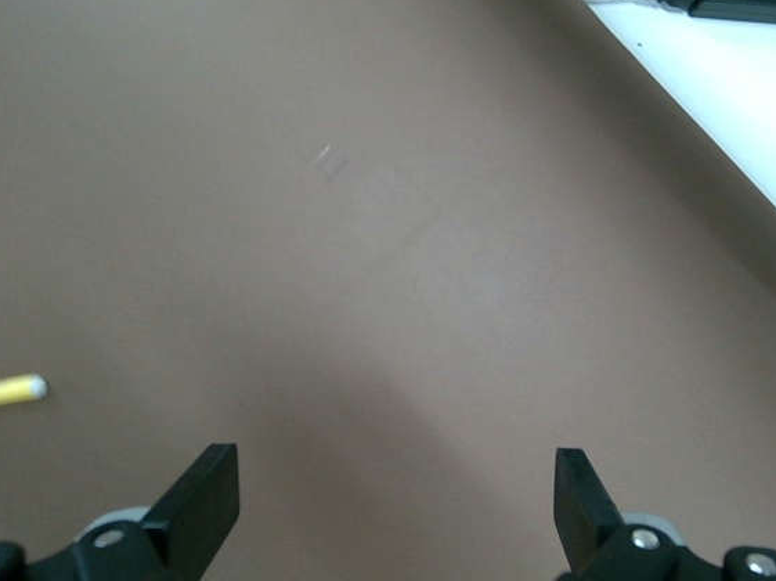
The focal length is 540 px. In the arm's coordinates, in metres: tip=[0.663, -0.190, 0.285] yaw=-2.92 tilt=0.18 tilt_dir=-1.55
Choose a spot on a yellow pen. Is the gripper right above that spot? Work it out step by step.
Yellow pen: at (22, 388)
Where the gripper would land: (408, 358)
Error right in the picture ~ -0.313 m
Error up in the picture ~ -0.017 m
Picture right, in the arm's axes = (cos(yaw), sin(yaw)) = (cos(-2.92), sin(-2.92)) = (-0.976, -0.220)
Picture up, in the arm's axes = (-sin(yaw), cos(yaw)) = (0.220, -0.976)
Move = error right * picture right + error up * picture up = -0.313 * (-0.976, -0.220) + (-0.017) * (0.220, -0.976) = (0.302, 0.085) m
New position = tip + move = (0.663, -0.190) + (0.302, 0.085) = (0.965, -0.105) m
Distance to move = sqrt(0.302**2 + 0.085**2) = 0.314 m
Lined up (within 0.02 m)? 0.314 >= 0.02, so no
